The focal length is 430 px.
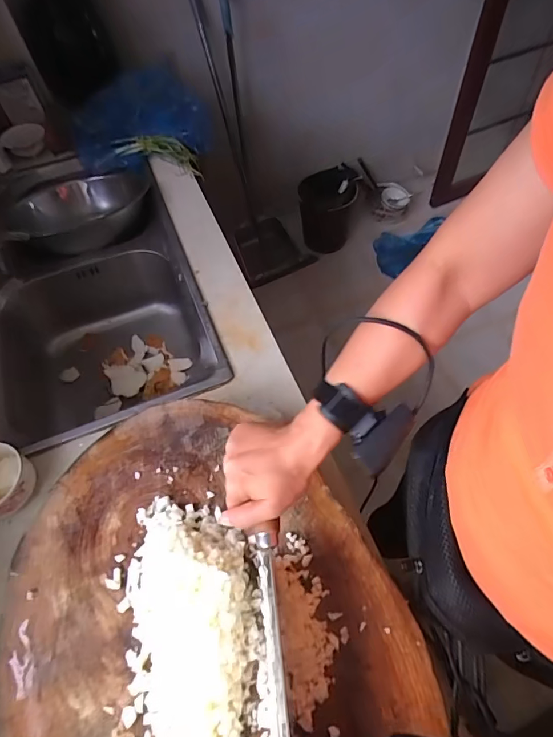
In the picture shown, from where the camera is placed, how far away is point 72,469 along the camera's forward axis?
0.557 meters

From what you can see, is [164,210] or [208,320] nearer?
[208,320]

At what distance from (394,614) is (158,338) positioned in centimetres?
78.2

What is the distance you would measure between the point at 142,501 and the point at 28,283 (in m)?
0.589

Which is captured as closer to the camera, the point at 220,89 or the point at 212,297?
the point at 212,297

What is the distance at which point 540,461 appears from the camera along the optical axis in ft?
0.896

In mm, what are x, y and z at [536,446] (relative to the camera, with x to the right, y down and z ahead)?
(170, 51, 277)

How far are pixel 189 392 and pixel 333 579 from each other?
0.361 m

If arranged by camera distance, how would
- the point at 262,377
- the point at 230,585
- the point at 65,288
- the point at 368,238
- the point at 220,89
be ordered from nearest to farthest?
1. the point at 230,585
2. the point at 262,377
3. the point at 65,288
4. the point at 220,89
5. the point at 368,238

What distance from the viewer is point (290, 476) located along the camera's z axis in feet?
1.303

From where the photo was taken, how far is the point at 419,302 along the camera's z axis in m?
0.385

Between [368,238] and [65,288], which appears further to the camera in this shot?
[368,238]

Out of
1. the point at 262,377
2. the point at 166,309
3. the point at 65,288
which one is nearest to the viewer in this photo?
the point at 262,377

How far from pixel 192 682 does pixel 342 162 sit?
6.259ft

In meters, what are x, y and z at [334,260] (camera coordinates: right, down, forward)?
(0.260, -0.483, 1.884)

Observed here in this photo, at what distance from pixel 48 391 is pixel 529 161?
3.077 ft

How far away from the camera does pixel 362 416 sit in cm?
40.5

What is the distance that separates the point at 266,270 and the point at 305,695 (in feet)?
5.129

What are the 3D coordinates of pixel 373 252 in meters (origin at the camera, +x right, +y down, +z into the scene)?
(0.438, -0.524, 1.897)

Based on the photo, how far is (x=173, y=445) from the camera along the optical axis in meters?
0.559

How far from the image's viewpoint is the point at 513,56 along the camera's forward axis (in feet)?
4.821

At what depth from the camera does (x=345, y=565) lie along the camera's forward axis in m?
0.470

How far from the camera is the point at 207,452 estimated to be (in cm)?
55.1
